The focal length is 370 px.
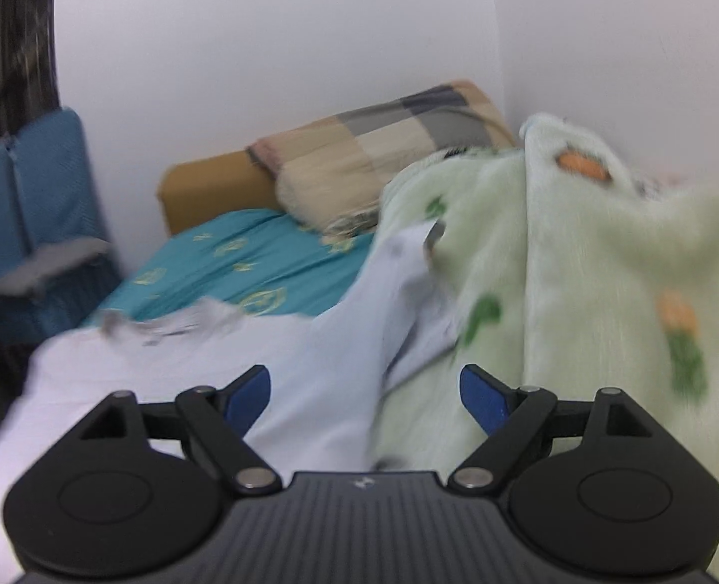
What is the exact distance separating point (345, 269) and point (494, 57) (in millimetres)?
862

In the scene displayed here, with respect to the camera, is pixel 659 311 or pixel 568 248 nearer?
pixel 659 311

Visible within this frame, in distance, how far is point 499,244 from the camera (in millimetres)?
267

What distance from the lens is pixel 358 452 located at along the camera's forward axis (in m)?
0.28

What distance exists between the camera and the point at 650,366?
13.0 centimetres

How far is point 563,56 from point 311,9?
27.43 inches

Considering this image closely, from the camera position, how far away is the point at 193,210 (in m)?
0.95

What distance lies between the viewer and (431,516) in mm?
48

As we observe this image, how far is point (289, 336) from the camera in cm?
40.9

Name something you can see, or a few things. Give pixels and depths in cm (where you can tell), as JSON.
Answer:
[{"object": "fluffy green blanket", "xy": [610, 292], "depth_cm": 15.7}, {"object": "sleeve", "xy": [410, 282]}]

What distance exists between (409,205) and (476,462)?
0.35 metres

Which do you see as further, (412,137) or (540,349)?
(412,137)

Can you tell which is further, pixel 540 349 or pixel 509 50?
pixel 509 50

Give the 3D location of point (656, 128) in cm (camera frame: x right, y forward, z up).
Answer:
(52.7, 45.4, 28.6)

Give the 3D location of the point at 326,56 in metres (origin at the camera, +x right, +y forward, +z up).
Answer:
(-0.097, 0.906, 0.668)

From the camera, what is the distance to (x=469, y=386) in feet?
0.41

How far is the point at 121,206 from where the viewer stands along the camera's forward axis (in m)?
1.06

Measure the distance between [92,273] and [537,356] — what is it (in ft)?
4.09
